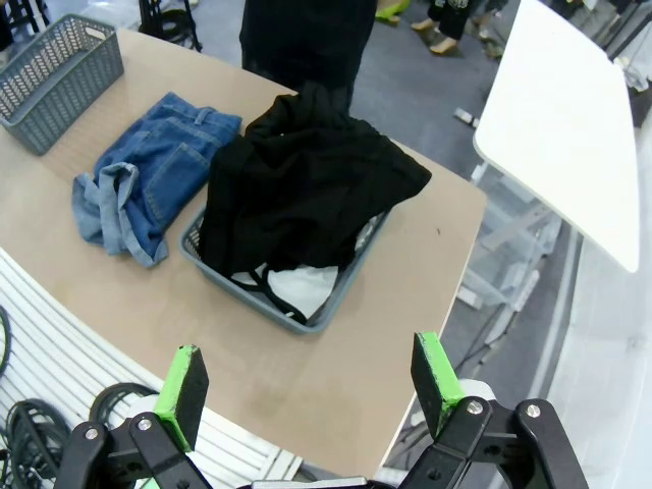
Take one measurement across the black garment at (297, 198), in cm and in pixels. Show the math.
Physical span: about 22.8 cm
Opposite edges: (237, 138), (353, 253)
Apparent span = sqrt((353 - 237)^2 + (253 - 138)^2) = 163 px
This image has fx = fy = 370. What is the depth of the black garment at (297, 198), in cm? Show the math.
Depth = focal length * physical span / apparent span = 370 * 22.8 / 163 = 51.8 cm
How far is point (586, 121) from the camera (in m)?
0.912
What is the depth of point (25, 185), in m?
0.564
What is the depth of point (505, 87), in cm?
87.7
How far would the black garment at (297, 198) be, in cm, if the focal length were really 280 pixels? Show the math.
Depth = focal length * physical span / apparent span = 280 * 22.8 / 163 = 39.2 cm
